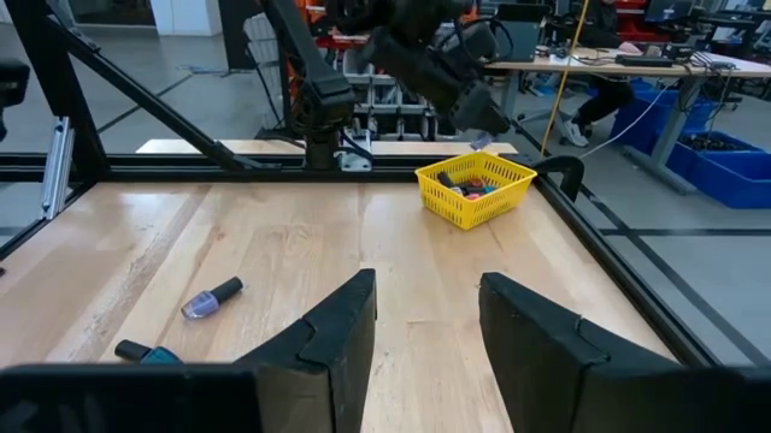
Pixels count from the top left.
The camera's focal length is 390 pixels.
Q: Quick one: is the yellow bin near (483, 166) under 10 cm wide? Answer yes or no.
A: no
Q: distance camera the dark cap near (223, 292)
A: Looking through the camera, the dark cap near (223, 292) is about 40.0 cm away.
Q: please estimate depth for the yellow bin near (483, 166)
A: The yellow bin near (483, 166) appears at a camera distance of 64.6 cm.
